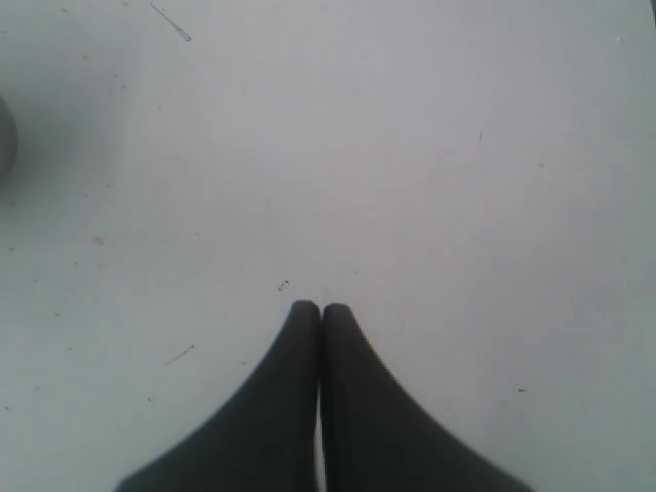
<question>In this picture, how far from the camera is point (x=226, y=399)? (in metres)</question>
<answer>about 0.271 metres</answer>
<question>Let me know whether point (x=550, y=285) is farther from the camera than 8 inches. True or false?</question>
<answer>true</answer>
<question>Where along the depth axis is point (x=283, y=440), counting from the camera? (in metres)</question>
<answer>about 0.068 metres</answer>
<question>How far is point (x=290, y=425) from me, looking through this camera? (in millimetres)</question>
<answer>about 71 millimetres</answer>
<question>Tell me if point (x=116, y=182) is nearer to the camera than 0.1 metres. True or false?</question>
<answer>false</answer>
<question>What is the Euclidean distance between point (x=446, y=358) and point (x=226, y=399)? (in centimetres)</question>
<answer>about 12.6 centimetres</answer>
